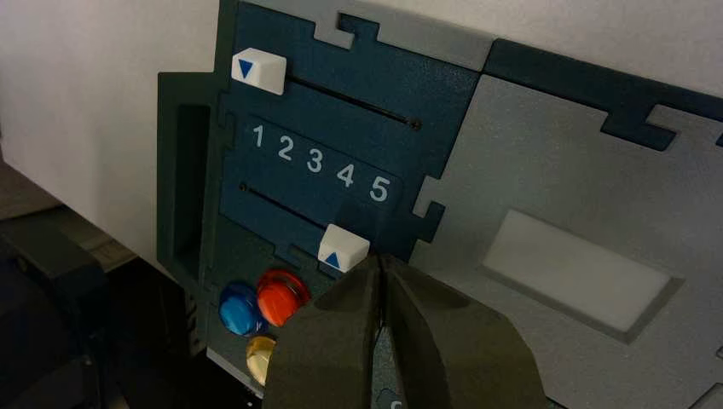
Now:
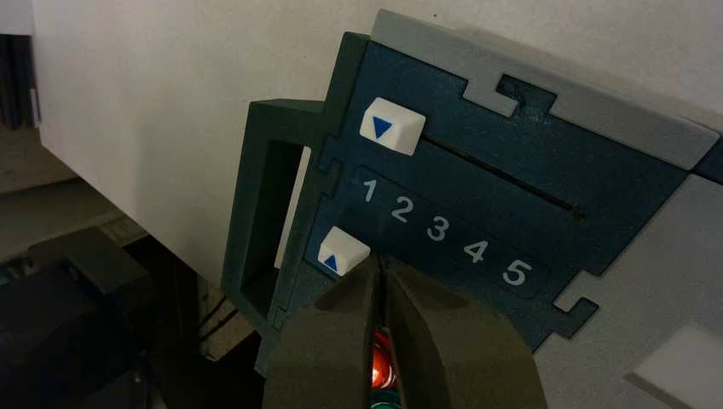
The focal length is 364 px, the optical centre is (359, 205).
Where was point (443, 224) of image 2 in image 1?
[318, 155]
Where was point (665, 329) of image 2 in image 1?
[494, 217]
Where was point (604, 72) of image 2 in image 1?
[473, 28]
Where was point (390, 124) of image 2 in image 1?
[251, 64]
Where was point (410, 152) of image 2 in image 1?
[279, 92]
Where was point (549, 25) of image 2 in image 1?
out of view
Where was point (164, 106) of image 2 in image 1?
[114, 107]
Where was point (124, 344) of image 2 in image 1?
[75, 330]
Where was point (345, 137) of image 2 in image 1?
[233, 90]
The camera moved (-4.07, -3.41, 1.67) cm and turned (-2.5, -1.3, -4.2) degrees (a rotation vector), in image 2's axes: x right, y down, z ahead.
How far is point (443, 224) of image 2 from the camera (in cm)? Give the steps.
Match in image 1: (318, 155)
Lens distortion: small
Corrected for the turn = (318, 155) rotated by (2.5, 1.3, 4.2) degrees = (330, 136)
Shift in x = 330 - 443 = -113 px
Pixels from centre = 330 - 359 = -29 px
Depth = (focal length · move right - pixels from centre · move ahead) / shift = (364 · (-4.07) - (-29) · 1.67) / (-113) = (-1481.48 - (-48.43)) / (-113) = -1433.05 / (-113) = 12.7 cm
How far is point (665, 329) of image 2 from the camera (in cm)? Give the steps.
Match in image 1: (494, 217)
Lens distortion: small
Corrected for the turn = (494, 217) rotated by (2.5, 1.3, 4.2) degrees = (503, 211)
Shift in x = 503 - 665 = -162 px
Pixels from centre = 503 - 359 = 144 px
Depth = (focal length · move right - pixels from centre · move ahead) / shift = (364 · (-4.07) - 144 · 1.67) / (-162) = (-1481.48 - 240.48) / (-162) = -1721.96 / (-162) = 10.6 cm
